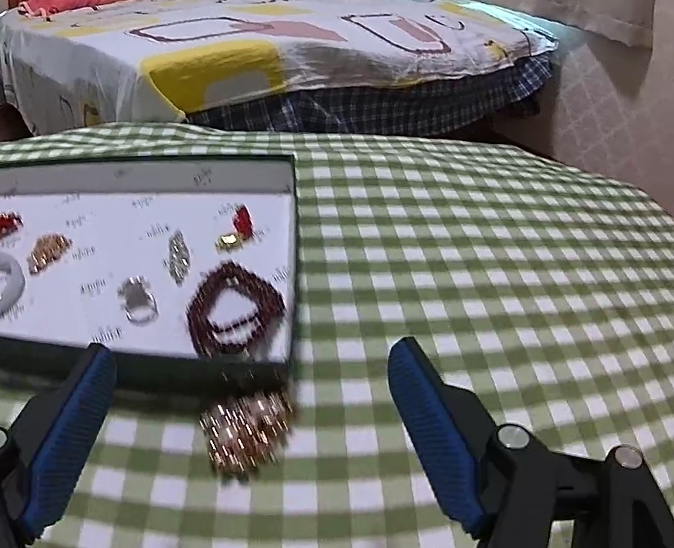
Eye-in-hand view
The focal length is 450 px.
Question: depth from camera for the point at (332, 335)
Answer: Roughly 25.1 cm.

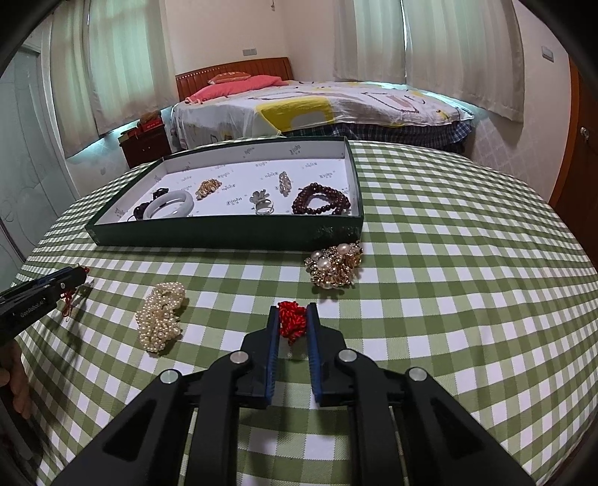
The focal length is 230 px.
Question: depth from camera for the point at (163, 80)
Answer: Roughly 148.0 cm.

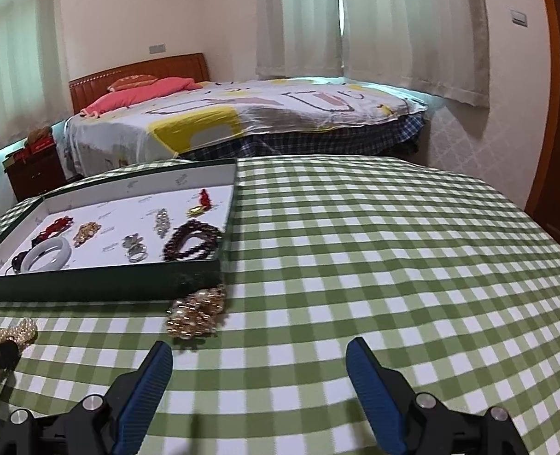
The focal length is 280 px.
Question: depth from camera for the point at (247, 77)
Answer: Roughly 227.4 cm.

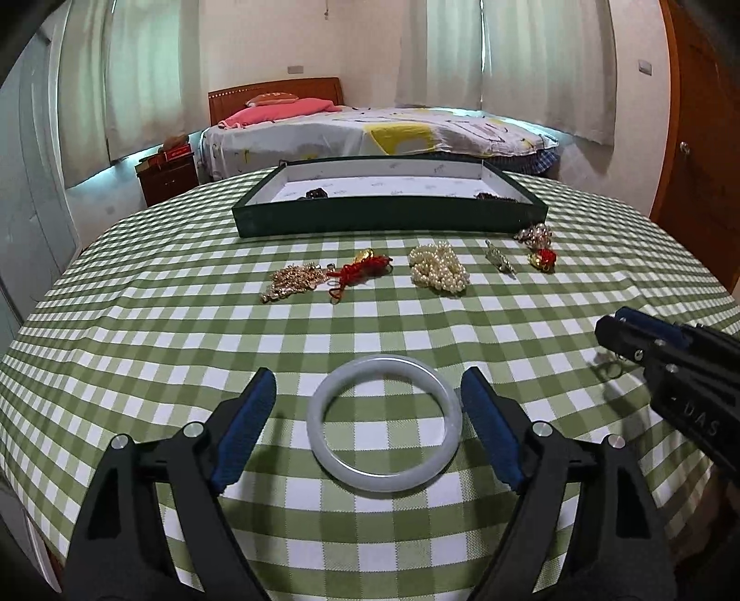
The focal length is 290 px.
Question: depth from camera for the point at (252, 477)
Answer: Roughly 9.8 cm.

